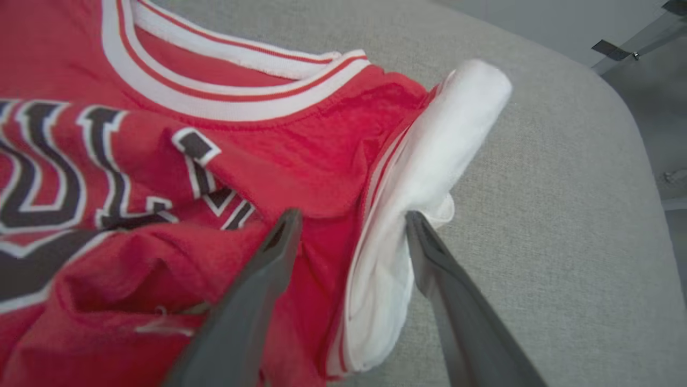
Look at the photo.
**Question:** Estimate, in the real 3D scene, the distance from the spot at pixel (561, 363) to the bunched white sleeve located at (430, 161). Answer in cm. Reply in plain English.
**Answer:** The distance separating the spot at pixel (561, 363) and the bunched white sleeve located at (430, 161) is roughly 14.9 cm.

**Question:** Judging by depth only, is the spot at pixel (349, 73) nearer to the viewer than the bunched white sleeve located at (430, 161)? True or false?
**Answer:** false

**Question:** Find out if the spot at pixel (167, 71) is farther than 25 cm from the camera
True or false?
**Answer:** false

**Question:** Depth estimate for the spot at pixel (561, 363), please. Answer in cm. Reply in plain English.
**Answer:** Seen from the camera, the spot at pixel (561, 363) lies at a depth of 14.8 cm.

